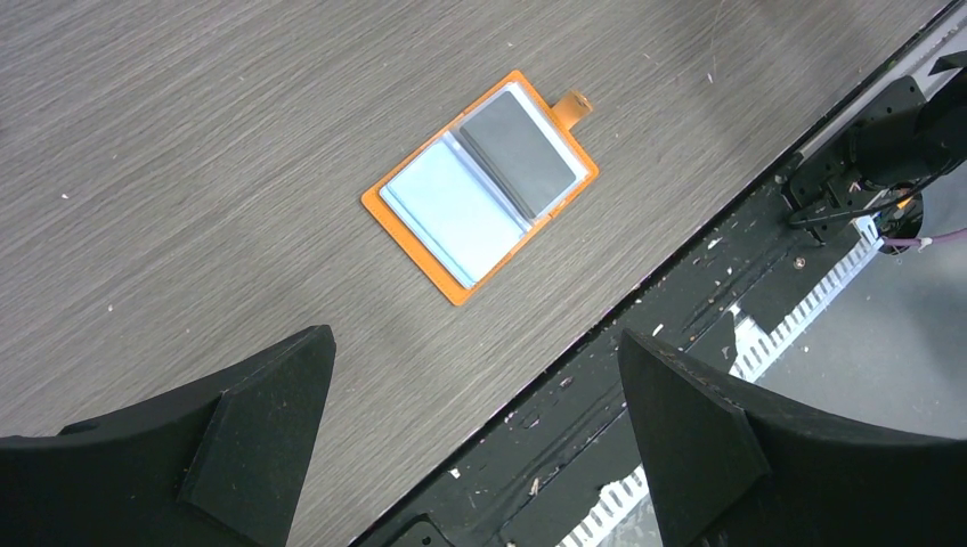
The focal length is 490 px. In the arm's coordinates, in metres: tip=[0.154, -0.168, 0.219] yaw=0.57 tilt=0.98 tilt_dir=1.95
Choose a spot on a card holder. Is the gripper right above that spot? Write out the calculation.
Card holder: at (485, 182)
Going straight down, the gripper lands at: (399, 324)
Gap right in the picture ~ 0.059 m
Gap up in the picture ~ 0.103 m
Picture right, in the arm's axes = (cos(yaw), sin(yaw)) = (cos(0.57), sin(0.57)) = (0.842, 0.540)
Picture up, in the arm's axes = (-sin(yaw), cos(yaw)) = (-0.540, 0.842)
Move = gap right * picture right + gap up * picture up = 0.059 * (0.842, 0.540) + 0.103 * (-0.540, 0.842) = (-0.006, 0.119) m
Goal = tip + move = (0.154, -0.168) + (-0.006, 0.119) = (0.148, -0.049) m
Length of the move = sqrt((-0.006)**2 + 0.119**2) = 0.119 m
Lined up (within 0.02 m)? 0.119 >= 0.02, so no
